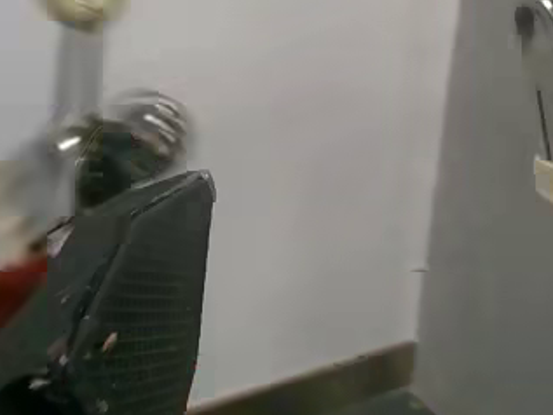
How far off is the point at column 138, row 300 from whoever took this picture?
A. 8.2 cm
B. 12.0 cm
A.
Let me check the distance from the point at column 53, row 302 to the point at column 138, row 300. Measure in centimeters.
1.0 cm
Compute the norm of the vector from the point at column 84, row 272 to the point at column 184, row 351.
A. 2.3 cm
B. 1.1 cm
A.
